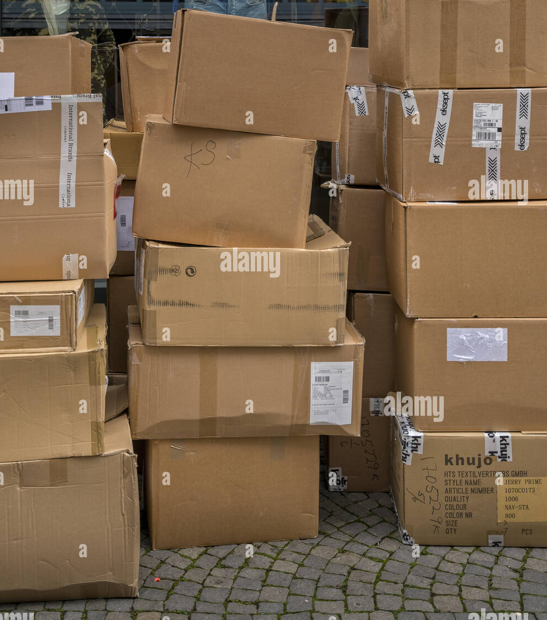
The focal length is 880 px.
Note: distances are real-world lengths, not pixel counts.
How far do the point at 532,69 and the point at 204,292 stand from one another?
1.45 metres

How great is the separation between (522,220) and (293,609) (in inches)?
63.6

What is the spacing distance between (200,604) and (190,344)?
91cm

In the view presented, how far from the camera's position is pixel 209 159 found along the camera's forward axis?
3157mm

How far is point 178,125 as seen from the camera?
3.13m

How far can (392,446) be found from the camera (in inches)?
152

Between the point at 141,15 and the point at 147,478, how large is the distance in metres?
2.62

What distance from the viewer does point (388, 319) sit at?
3.84 m

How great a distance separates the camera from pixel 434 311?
3.36 metres

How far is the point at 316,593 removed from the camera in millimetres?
3104

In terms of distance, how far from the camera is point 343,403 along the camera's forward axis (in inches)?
133

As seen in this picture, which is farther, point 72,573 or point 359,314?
point 359,314

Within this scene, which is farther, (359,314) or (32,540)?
(359,314)

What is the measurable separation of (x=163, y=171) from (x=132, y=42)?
990 millimetres

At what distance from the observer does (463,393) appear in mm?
3412

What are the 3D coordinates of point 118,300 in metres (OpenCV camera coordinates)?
(-0.72, -0.04, 4.09)

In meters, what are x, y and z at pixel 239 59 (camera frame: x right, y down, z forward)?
(-0.12, -0.88, 3.08)

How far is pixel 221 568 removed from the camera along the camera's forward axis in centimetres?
328

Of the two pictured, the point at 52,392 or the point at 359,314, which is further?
the point at 359,314

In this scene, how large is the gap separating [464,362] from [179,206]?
1.23 metres

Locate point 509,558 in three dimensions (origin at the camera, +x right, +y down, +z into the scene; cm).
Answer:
(89, 94, 339)
